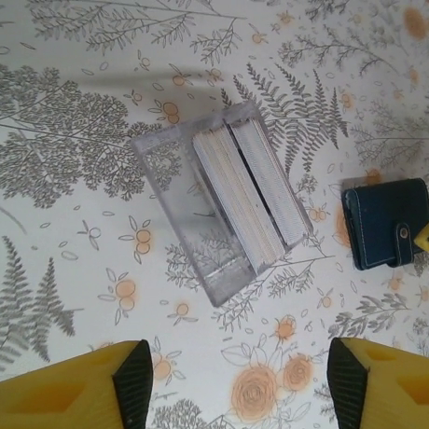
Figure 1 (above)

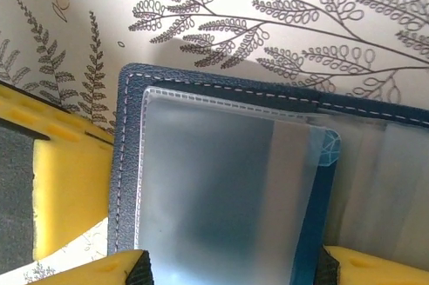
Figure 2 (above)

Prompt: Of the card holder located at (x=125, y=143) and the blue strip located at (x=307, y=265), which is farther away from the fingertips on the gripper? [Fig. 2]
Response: The card holder.

